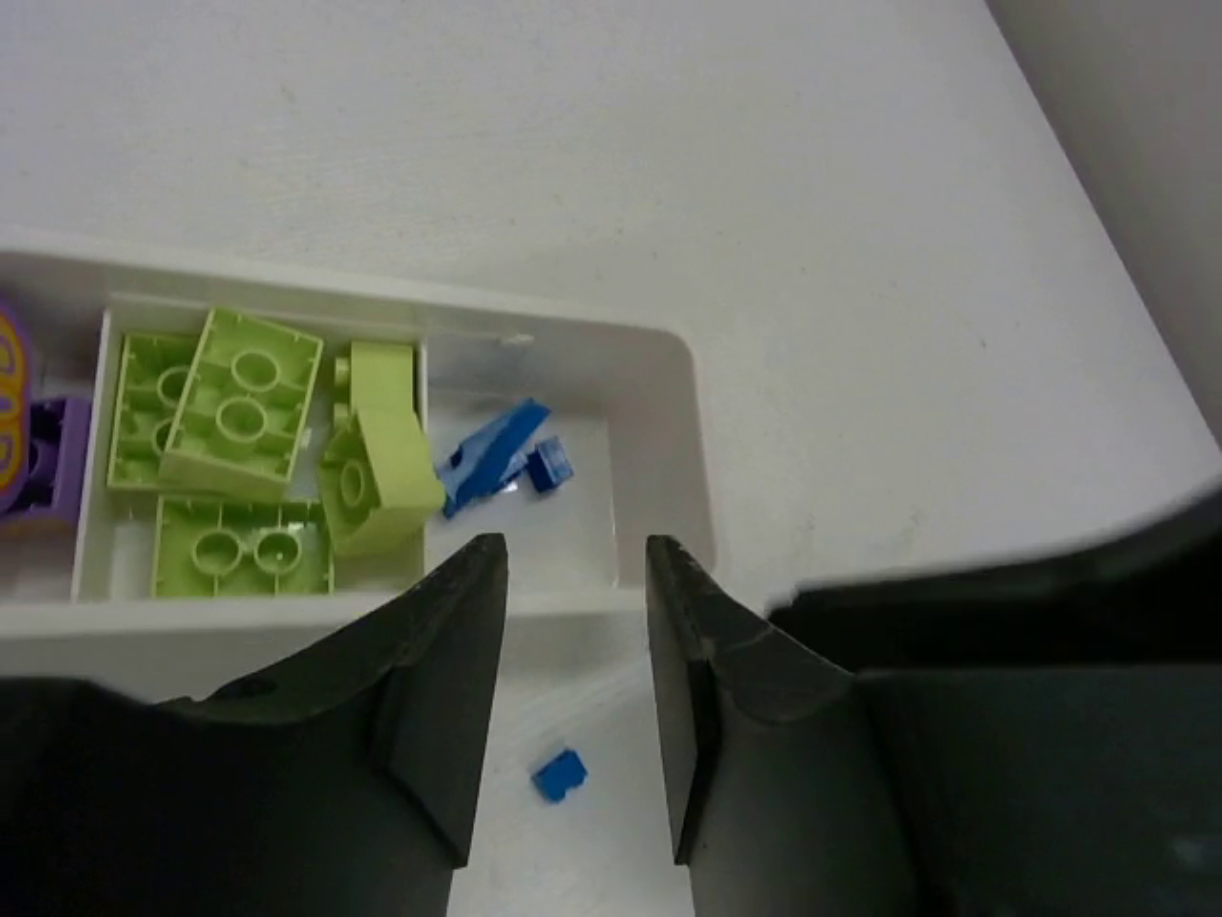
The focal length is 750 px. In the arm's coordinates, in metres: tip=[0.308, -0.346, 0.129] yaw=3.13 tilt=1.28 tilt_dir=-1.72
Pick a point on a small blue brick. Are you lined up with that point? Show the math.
Small blue brick: at (562, 774)
Going straight down, the gripper lands at: (458, 634)
Gap right in the picture ≈ 0.037 m
Gap up in the picture ≈ -0.046 m
Picture right, in the arm's axes = (cos(yaw), sin(yaw)) = (cos(3.13), sin(3.13)) = (-1.000, 0.012)
Picture up, in the arm's axes = (-sin(yaw), cos(yaw)) = (-0.012, -1.000)
Move = gap right · picture right + gap up · picture up = 0.037 · (-1.000, 0.012) + (-0.046) · (-0.012, -1.000) = (-0.036, 0.046) m
Target = tip + move = (0.308, -0.346) + (-0.036, 0.046) = (0.272, -0.300) m
Distance to move = √((-0.036)² + 0.046²) = 0.058 m
Lined up (within 0.02 m)? 0.058 ≥ 0.02, so no
